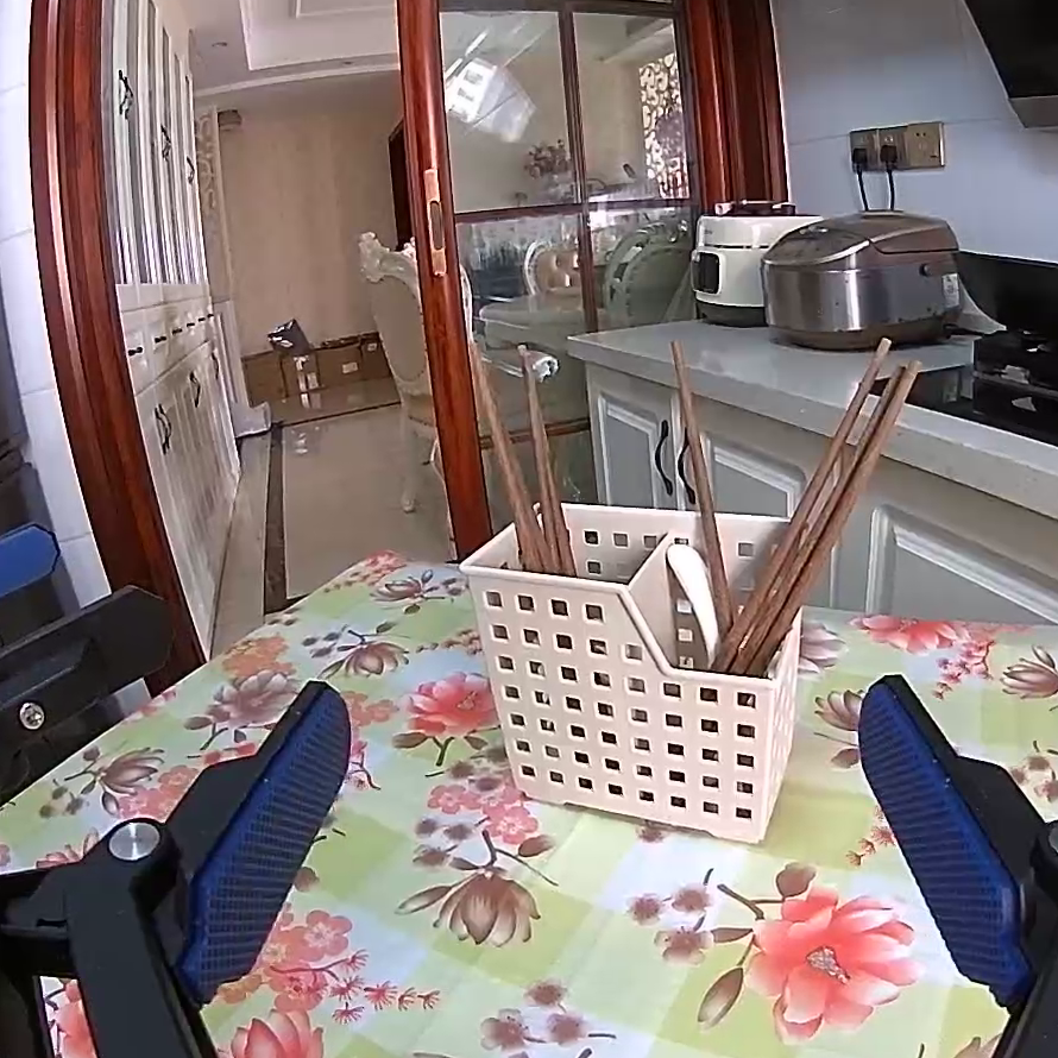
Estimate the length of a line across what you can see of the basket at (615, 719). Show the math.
Physical span ≈ 16.0 cm
Edges: (616, 812), (636, 509)
Span in pixels = √((636 - 616)² + (812 - 509)²) = 304 px
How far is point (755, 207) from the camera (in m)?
1.388
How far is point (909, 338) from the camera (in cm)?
109.4
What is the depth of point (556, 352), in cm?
165.6
